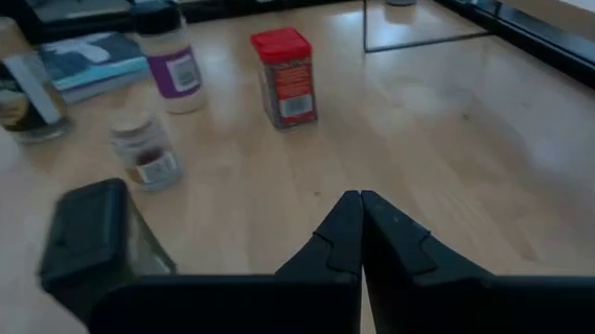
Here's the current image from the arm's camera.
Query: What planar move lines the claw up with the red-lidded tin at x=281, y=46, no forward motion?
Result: Left 53 mm and up 33 mm
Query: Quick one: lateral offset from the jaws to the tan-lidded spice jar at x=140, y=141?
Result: Left 155 mm
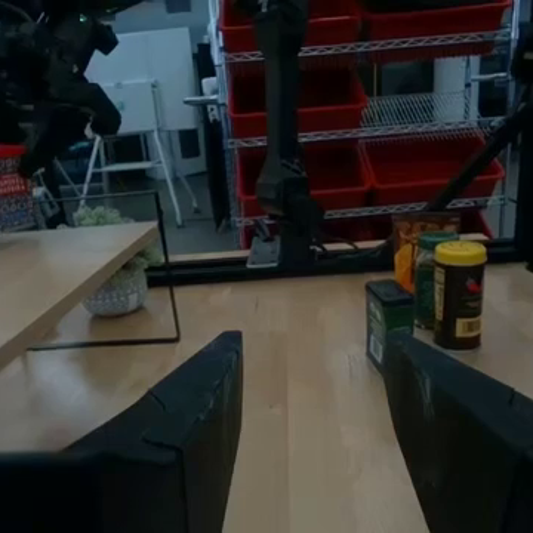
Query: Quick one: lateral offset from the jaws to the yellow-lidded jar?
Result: Right 175 mm
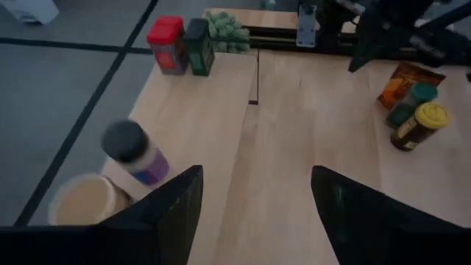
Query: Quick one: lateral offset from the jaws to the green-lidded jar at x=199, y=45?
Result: Left 73 mm
